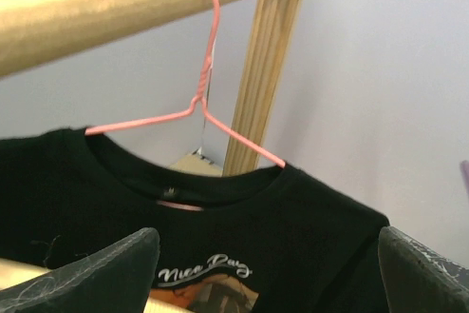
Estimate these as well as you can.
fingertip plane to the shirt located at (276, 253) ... 125 mm
